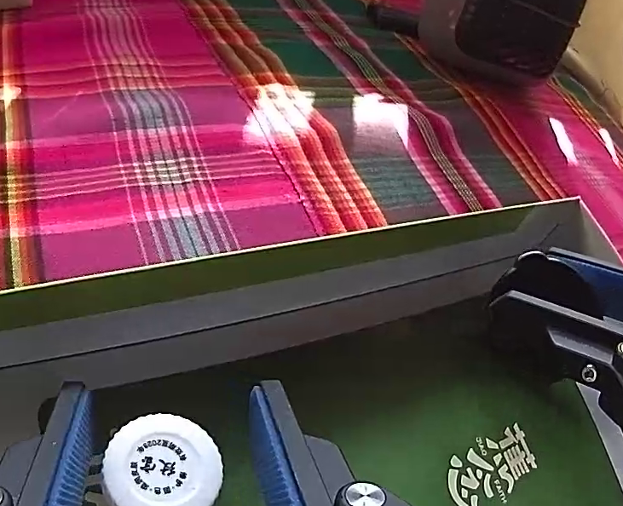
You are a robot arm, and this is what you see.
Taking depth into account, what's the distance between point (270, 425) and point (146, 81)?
6.9 in.
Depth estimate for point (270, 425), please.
4.0 in.
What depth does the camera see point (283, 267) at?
5.5 in.
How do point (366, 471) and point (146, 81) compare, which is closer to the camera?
Point (366, 471).
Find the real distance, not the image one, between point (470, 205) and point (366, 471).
5.5 in.
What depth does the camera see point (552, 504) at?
6.1 in.
